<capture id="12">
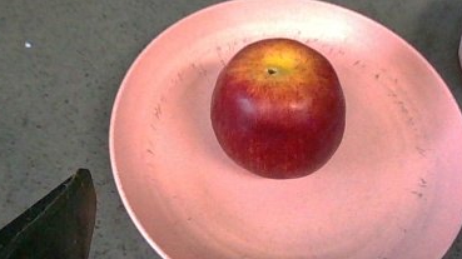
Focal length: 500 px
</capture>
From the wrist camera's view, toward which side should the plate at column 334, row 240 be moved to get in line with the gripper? Left
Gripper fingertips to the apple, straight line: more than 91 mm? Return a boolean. True
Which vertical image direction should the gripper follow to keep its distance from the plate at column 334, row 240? Up
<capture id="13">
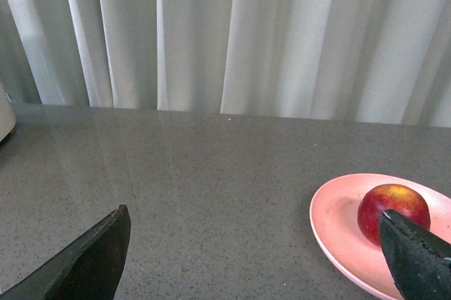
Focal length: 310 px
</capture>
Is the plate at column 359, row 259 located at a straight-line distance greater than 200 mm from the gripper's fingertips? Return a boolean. True
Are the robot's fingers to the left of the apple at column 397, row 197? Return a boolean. True
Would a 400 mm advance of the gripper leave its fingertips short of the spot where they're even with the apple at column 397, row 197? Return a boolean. False
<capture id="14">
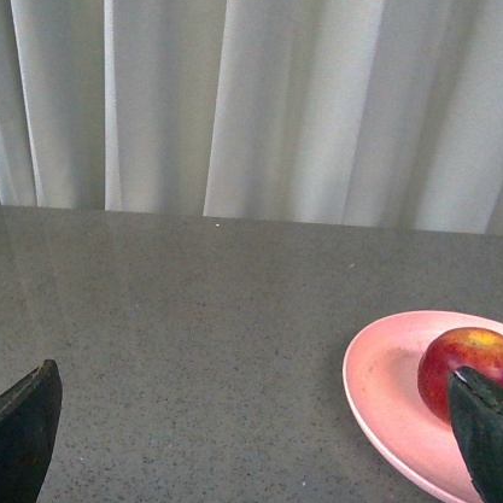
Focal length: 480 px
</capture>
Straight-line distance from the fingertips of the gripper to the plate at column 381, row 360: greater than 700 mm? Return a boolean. False
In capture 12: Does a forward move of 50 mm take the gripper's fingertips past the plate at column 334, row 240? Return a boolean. False
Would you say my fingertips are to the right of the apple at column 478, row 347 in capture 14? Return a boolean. False
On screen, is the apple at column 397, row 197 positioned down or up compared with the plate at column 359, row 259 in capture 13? Up
